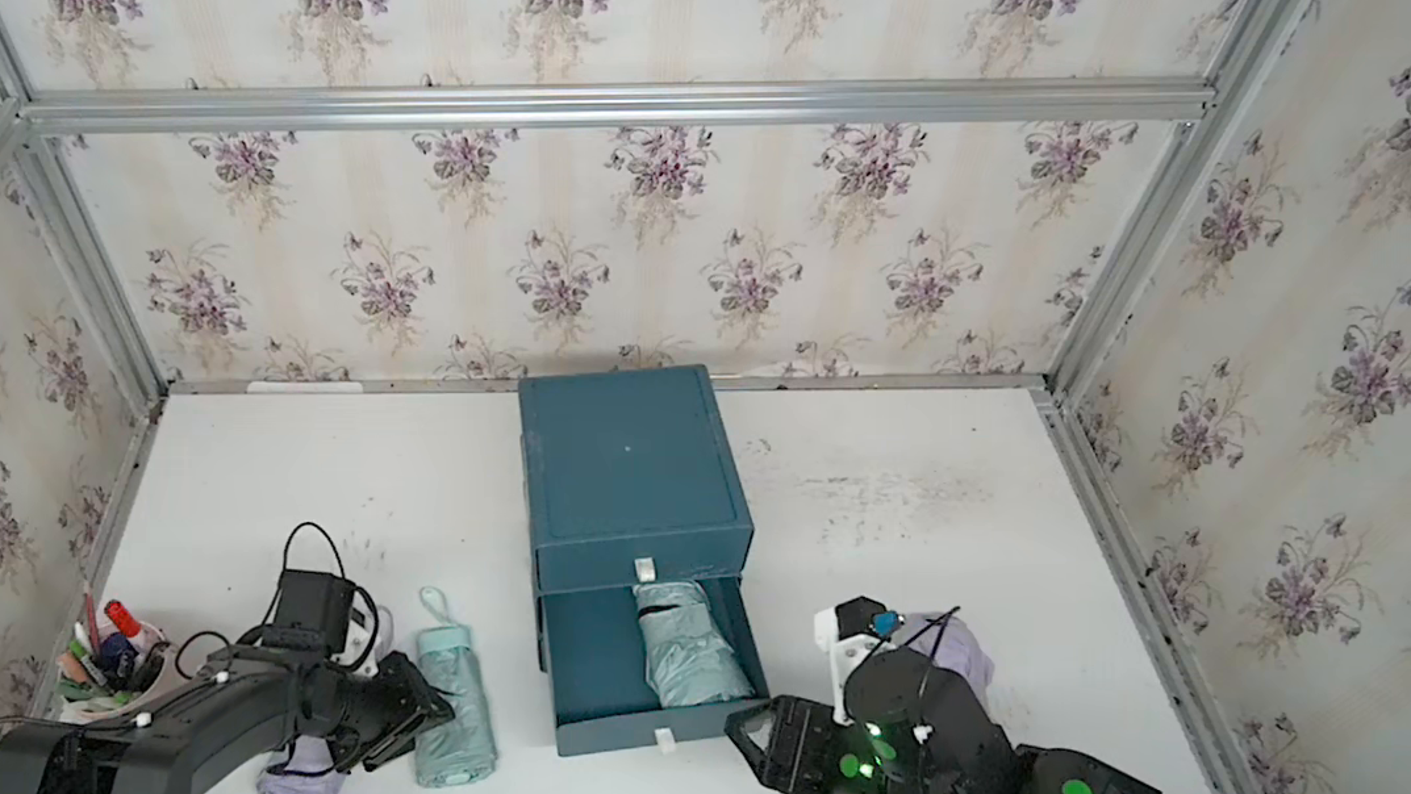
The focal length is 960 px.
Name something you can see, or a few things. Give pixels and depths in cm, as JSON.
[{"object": "cup of coloured pens", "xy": [105, 644], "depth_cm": 87.9}]
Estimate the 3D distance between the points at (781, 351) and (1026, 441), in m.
0.318
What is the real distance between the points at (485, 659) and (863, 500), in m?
0.475
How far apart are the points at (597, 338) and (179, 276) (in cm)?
50.9
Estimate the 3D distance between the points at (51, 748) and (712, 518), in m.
0.519
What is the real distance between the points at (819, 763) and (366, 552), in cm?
58.2
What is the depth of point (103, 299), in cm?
112.8
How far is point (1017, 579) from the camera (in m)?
1.051
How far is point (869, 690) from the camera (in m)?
0.579
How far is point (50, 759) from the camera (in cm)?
47.1
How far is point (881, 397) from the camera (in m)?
1.246
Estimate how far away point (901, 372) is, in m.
1.275
